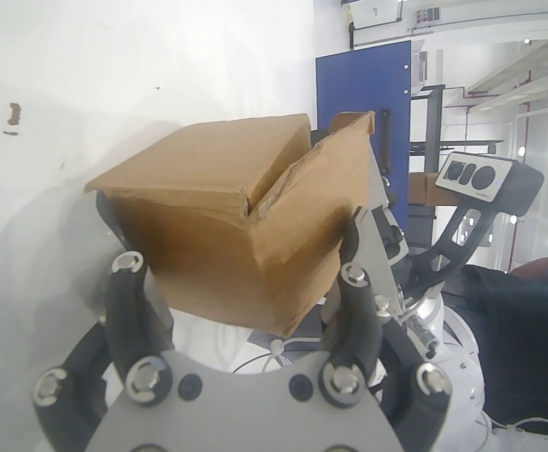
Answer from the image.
the carton @ <216, 163> depth value (millimeters) = 103
depth separation the smooth table @ <19, 27> to point <207, 96> (millimeters) = 112
farther item, the small brown scrap @ <15, 113> vs point <184, 328> = point <184, 328>
depth margin point <294, 62> over point <508, 175> (millimeters) = 202
lens-to-point <515, 250> distance (millimeters) = 5304
point <252, 189> depth (from camera) (millimeters) = 87
point <461, 76> depth estimate (millimeters) = 5507
